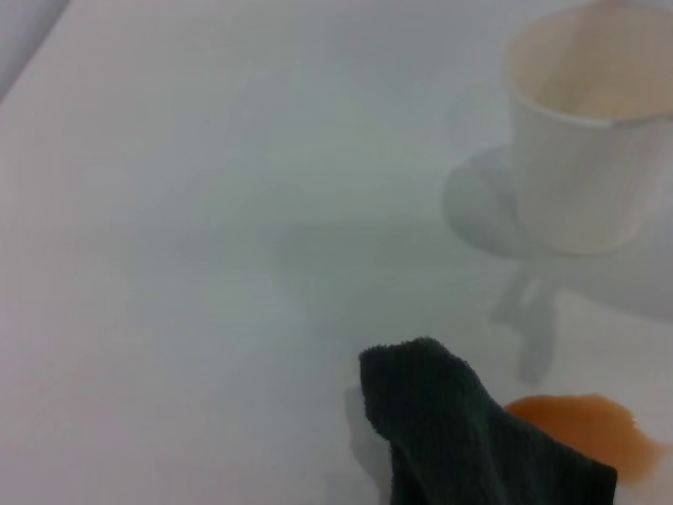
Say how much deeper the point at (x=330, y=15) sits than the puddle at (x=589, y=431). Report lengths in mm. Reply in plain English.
190 mm farther.
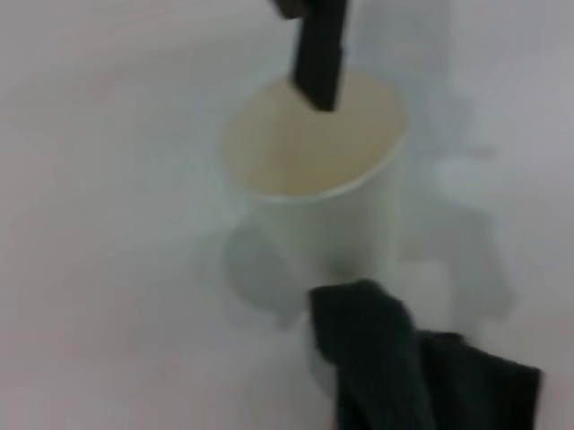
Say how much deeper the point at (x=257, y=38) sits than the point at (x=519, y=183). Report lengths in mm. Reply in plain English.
131 mm farther.
